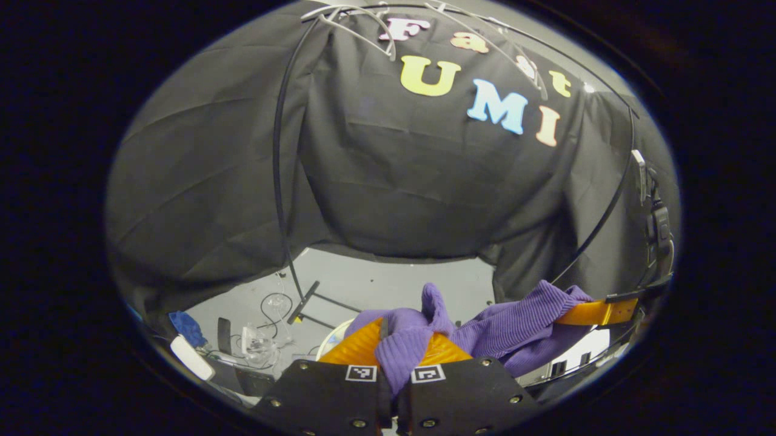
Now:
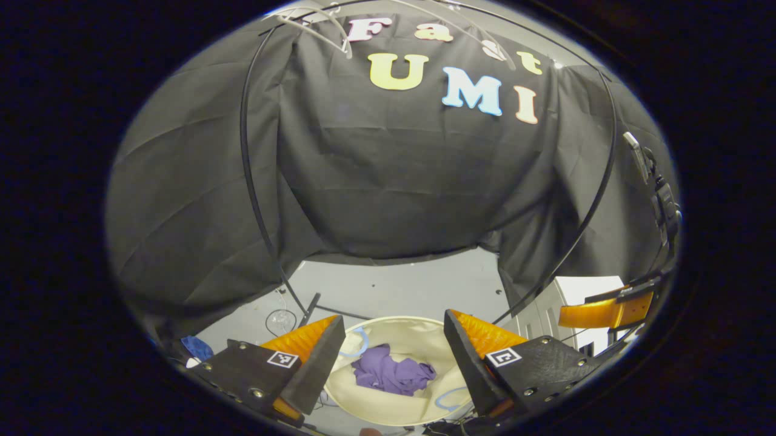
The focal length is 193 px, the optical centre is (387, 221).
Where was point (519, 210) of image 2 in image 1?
[522, 227]
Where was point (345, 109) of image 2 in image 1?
[372, 107]
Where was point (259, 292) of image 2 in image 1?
[258, 273]
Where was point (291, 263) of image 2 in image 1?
[295, 248]
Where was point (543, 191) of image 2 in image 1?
[548, 212]
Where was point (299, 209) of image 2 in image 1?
[311, 197]
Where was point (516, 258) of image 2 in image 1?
[512, 273]
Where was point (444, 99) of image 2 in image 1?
[469, 111]
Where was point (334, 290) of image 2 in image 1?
[333, 281]
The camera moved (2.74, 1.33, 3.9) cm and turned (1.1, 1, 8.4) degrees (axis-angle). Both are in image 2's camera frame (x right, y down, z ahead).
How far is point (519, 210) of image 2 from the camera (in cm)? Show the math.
Match in image 1: (522, 227)
Lens distortion: too large to triangulate
Estimated depth ~ 96.0 cm
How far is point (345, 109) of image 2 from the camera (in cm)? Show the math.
Match in image 1: (372, 107)
Lens distortion: too large to triangulate
Estimated depth ~ 79.1 cm
